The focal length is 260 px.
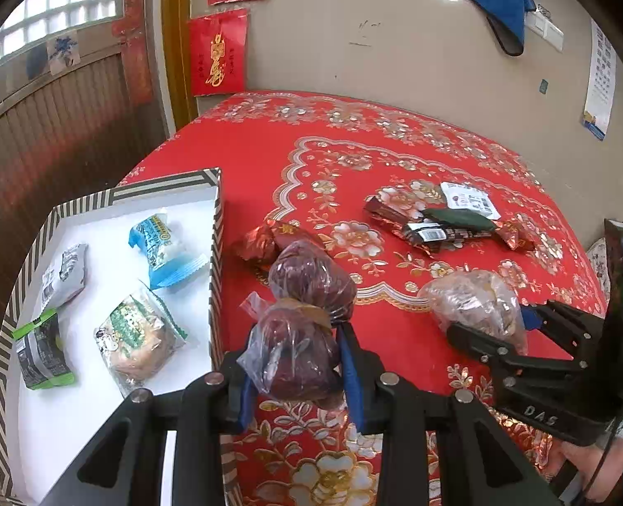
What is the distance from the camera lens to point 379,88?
21.45 inches

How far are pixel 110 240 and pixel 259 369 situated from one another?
22.6 centimetres

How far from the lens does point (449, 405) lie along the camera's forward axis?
0.064m

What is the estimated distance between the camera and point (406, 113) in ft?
1.776

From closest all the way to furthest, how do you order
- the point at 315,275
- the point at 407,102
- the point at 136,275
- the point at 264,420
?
the point at 315,275
the point at 264,420
the point at 136,275
the point at 407,102

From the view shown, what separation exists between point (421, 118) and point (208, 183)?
56.5cm

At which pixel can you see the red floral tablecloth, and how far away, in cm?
(387, 116), 49.1 cm

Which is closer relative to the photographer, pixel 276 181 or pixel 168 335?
pixel 168 335

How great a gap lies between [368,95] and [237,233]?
1.876 feet

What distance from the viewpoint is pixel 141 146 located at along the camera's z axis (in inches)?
20.30

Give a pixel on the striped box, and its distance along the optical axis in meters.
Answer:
(217, 212), 0.187 meters

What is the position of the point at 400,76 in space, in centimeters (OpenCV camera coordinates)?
(23.3, -45.5, 50.7)

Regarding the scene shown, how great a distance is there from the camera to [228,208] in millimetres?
240

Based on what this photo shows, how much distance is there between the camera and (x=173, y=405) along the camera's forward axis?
6.3 cm

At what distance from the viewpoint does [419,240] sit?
20.9 cm

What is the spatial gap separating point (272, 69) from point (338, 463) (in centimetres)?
75.2

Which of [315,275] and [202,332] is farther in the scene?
[202,332]

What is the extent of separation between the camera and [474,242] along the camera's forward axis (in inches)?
9.72

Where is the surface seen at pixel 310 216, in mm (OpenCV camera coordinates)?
(-1, -35, 241)
